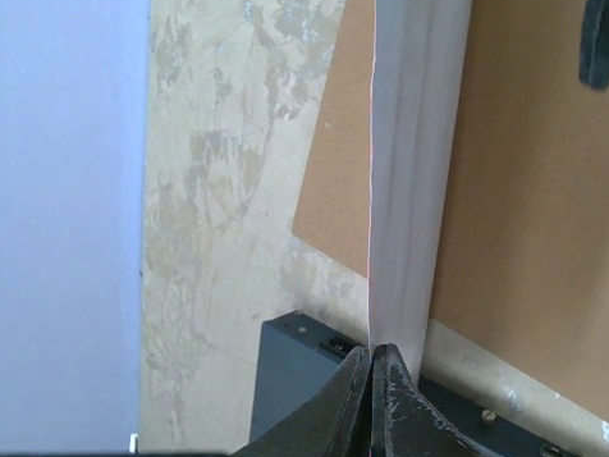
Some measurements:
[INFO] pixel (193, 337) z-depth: 62.4 cm
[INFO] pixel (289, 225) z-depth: 49.7 cm
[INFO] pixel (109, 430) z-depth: 75.2 cm
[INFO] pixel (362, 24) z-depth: 41.3 cm
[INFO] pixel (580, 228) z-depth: 32.0 cm
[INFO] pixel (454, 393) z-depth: 40.1 cm
